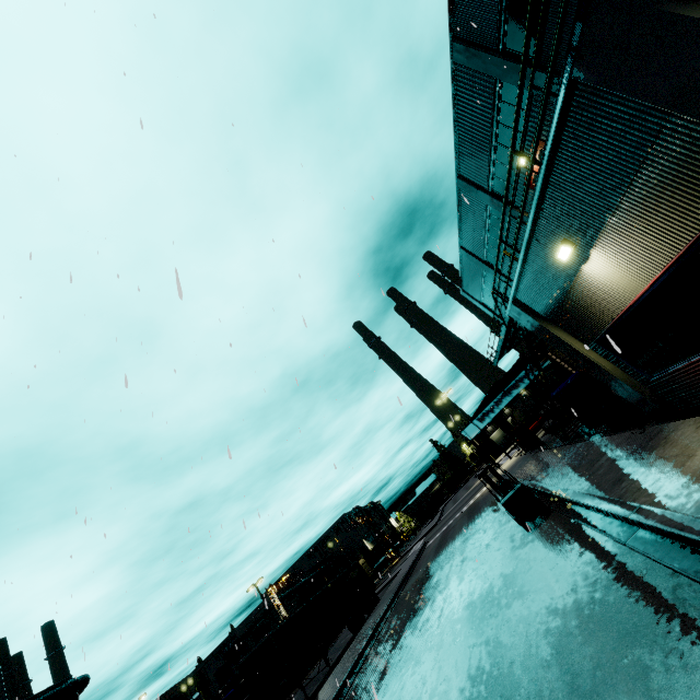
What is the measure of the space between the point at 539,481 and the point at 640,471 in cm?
885

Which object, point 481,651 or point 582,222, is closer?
point 582,222

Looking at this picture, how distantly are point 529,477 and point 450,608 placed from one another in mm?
9338

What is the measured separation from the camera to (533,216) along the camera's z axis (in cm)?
715

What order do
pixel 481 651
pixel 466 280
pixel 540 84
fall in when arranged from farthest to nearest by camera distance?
pixel 466 280, pixel 540 84, pixel 481 651

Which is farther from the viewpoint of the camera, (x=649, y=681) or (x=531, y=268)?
(x=531, y=268)

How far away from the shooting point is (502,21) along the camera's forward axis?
13258mm

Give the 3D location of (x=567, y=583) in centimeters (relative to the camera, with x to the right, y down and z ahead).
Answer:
(424, 456, 683)

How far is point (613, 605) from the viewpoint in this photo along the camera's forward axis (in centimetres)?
519

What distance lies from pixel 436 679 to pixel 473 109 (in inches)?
876

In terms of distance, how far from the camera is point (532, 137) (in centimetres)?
1617

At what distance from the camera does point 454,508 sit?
54.7m

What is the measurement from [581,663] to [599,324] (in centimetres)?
700

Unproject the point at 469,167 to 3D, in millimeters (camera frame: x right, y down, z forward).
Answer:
(7250, -11024, 21188)

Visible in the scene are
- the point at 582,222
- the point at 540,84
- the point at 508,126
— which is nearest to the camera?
the point at 582,222

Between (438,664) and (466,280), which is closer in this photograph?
(438,664)

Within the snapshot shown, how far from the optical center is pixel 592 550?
23.3 feet

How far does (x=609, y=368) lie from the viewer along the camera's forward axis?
31.6ft

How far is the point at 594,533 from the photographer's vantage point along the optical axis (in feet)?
25.1

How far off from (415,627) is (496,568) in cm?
484

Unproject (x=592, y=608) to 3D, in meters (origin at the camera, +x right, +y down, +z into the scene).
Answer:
(3.83, 4.09, 5.53)

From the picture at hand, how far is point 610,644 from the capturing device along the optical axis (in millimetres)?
4582

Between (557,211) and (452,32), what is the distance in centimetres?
1362
